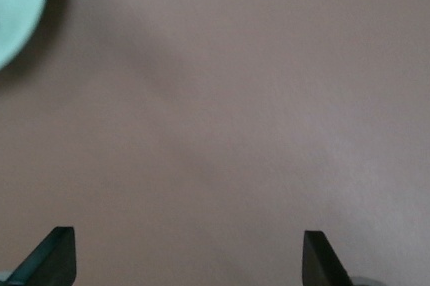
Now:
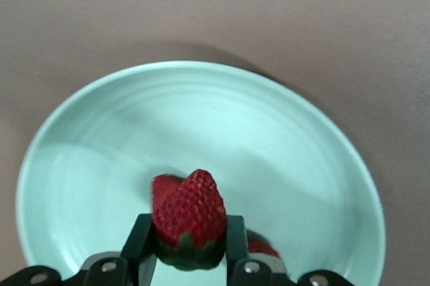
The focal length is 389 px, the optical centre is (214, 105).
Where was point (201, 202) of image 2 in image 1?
moved
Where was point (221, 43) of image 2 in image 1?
out of view
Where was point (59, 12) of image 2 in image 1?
out of view
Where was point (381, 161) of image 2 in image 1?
out of view
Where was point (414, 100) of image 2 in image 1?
out of view
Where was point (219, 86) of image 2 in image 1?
out of view
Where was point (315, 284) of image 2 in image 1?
on the gripper
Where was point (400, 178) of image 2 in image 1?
out of view
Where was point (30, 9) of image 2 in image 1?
out of view
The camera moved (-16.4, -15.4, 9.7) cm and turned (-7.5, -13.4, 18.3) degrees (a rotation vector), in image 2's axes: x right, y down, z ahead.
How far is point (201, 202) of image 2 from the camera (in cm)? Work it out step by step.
Same point in image 1: it moved, so can't triangulate
Depth ~ 14.6 cm
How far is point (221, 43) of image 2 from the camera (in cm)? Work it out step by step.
Same point in image 1: out of view, so can't triangulate
Depth ~ 20.0 cm
